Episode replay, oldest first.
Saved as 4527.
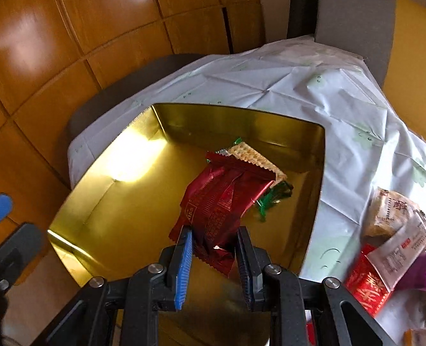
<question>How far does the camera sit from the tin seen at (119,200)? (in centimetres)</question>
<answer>25.9cm</answer>
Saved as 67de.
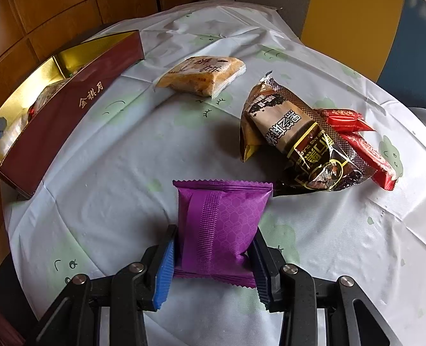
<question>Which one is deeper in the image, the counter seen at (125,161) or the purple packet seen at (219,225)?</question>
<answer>the counter</answer>
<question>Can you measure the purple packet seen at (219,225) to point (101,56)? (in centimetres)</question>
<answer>23.3cm</answer>
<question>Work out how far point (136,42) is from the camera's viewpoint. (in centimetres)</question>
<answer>22.8cm</answer>
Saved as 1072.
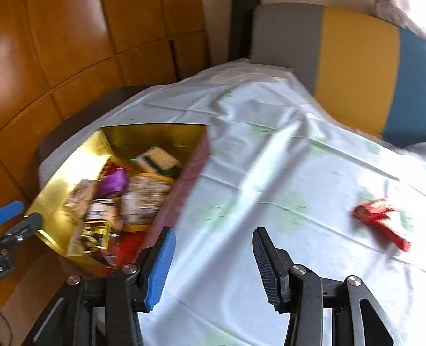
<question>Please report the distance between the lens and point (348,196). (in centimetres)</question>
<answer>24.3cm</answer>
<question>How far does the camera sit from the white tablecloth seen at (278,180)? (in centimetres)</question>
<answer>28.4cm</answer>
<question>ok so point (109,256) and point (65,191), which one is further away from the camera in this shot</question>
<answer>point (65,191)</answer>
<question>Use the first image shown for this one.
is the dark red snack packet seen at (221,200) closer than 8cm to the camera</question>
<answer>no</answer>
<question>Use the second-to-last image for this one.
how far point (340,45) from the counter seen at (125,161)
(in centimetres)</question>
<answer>87.4cm</answer>
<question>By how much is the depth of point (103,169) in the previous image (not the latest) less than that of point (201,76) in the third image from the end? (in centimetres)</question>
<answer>31.1cm</answer>
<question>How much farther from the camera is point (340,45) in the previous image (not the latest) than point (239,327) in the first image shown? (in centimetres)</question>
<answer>40.9cm</answer>
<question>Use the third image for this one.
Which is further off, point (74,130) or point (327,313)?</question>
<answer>point (74,130)</answer>
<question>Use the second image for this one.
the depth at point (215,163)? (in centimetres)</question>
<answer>15.0cm</answer>
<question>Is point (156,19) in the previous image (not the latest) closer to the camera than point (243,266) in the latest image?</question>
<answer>no</answer>
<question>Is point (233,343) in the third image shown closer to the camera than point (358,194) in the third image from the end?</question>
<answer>yes</answer>
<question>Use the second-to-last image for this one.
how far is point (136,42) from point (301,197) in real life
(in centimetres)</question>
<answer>29.3cm</answer>
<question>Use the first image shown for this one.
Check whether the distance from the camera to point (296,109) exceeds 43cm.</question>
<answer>no</answer>
